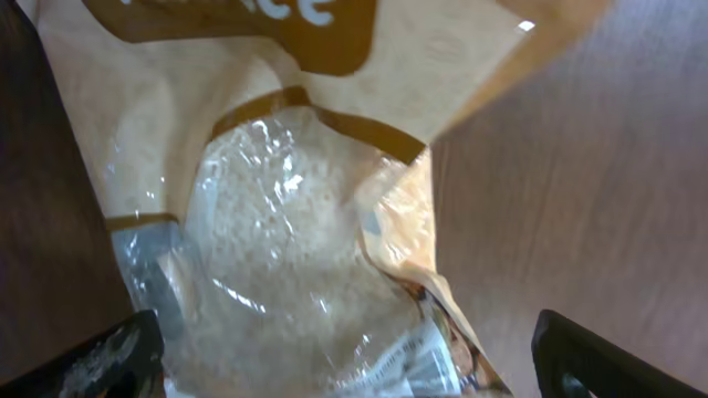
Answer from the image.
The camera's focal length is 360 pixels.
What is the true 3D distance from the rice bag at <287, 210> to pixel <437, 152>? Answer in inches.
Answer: Around 2.5 in, point to point.
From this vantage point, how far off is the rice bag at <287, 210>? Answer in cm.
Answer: About 10.6 cm.
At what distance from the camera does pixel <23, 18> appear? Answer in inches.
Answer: The camera is 4.2 in from pixel <23, 18>.
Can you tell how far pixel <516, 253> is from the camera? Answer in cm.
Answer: I'd estimate 15.9 cm.
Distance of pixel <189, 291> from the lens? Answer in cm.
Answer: I'd say 11.0 cm.
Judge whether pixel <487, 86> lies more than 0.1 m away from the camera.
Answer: Nope
